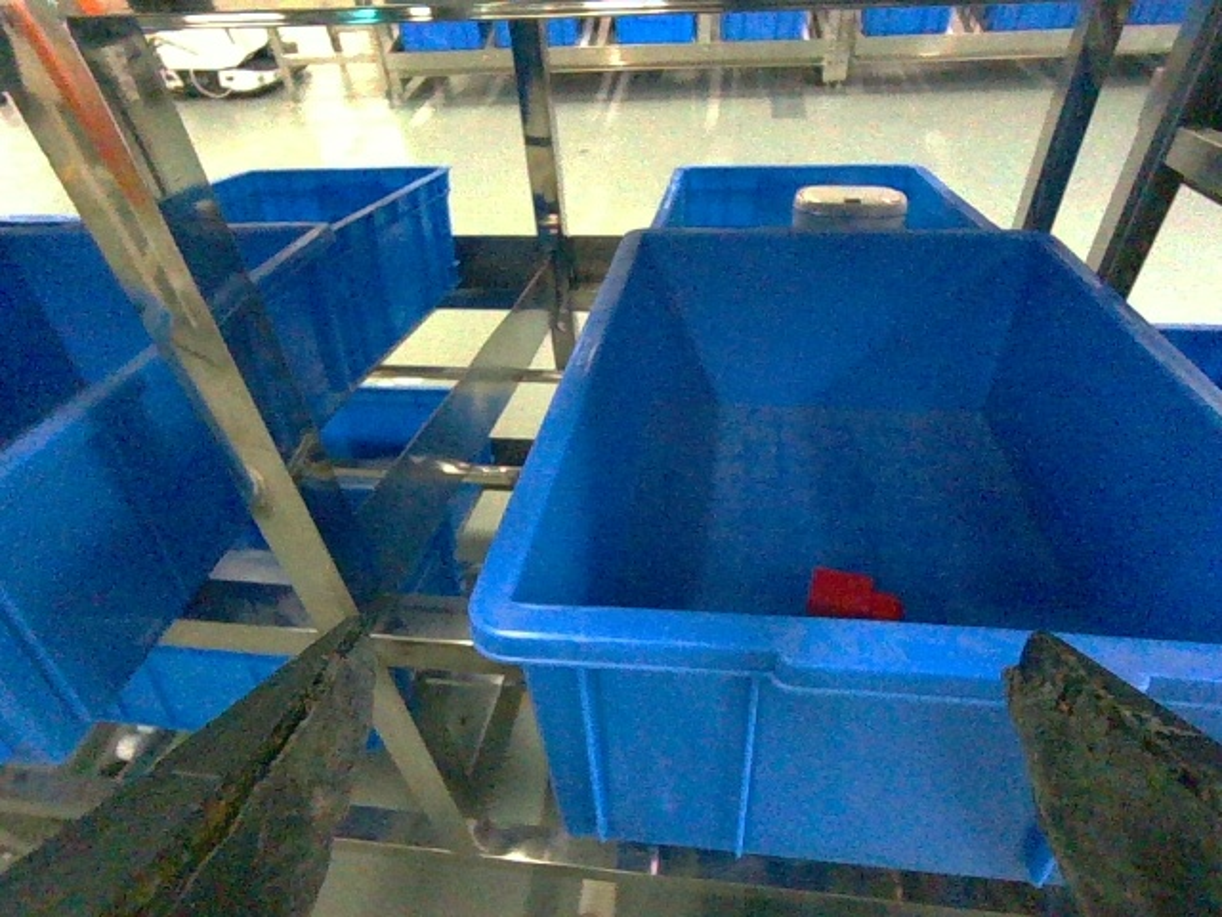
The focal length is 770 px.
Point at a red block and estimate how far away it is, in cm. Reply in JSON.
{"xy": [852, 593], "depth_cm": 46.8}
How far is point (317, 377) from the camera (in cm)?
73.9
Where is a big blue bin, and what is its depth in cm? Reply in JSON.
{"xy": [764, 660], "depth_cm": 26.7}
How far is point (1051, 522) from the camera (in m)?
0.559
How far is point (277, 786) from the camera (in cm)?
7.3
